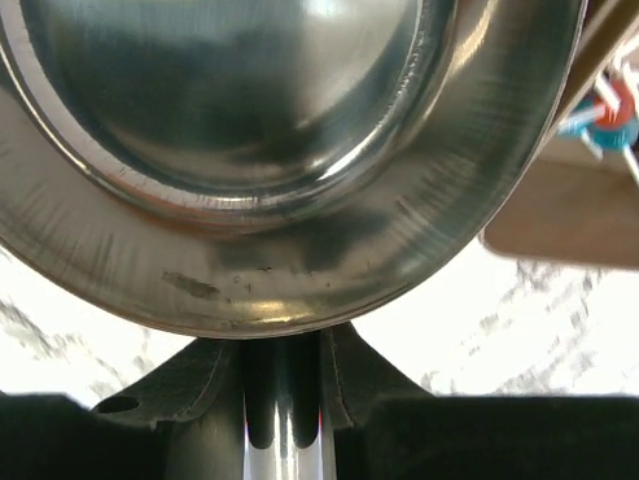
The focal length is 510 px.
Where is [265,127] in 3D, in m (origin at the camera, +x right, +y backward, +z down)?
(-0.013, -0.117, -0.026)

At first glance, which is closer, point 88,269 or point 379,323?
point 88,269

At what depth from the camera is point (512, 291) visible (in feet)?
0.947

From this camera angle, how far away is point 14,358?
0.926 feet

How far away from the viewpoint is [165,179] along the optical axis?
113mm

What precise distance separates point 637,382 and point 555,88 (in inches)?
16.45

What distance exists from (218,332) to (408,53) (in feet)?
0.251

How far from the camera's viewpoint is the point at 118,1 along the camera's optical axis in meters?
0.108

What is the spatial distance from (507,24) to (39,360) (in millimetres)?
292

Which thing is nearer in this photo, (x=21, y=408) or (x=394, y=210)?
(x=21, y=408)

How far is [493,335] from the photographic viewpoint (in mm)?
328

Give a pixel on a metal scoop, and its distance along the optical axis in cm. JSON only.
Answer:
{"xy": [240, 120], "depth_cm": 11.6}

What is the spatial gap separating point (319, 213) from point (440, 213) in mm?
27

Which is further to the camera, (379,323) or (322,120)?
(379,323)

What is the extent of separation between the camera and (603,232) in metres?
0.189

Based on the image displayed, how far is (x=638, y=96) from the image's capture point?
0.175m

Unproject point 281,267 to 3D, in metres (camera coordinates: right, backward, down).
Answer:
(-0.008, -0.110, 0.006)

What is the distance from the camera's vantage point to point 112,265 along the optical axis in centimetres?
10.1
